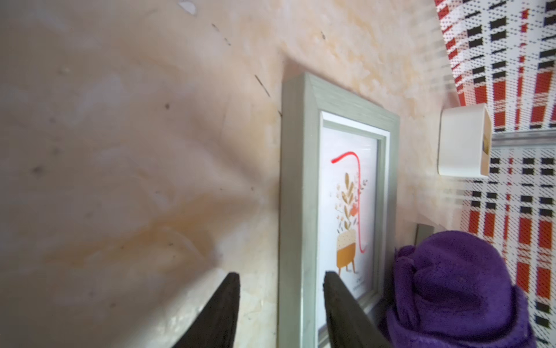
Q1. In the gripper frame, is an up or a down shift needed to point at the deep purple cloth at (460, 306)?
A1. down

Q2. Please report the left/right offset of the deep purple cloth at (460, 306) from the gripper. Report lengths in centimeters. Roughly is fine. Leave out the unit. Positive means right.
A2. 13

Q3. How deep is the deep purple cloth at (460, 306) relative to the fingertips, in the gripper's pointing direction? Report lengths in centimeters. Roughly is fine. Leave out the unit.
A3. 2

